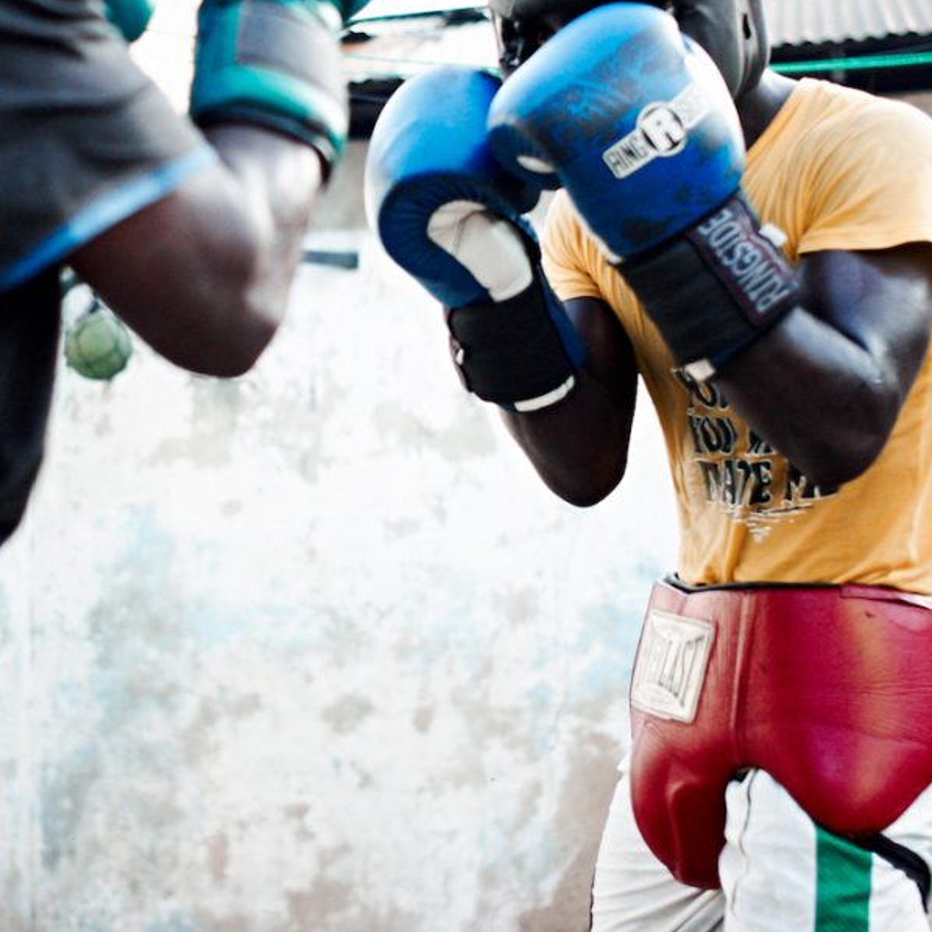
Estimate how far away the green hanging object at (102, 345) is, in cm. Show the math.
Edge pixels: (73, 321), (123, 371)
Actual size ≈ 28.0 cm
Apparent size = sqrt((123 - 73)^2 + (371 - 321)^2) = 71 px
Focal length ≈ 2000 px
Depth = focal length * actual size / apparent size = 2000 * 28.0 / 71 = 788.7 cm
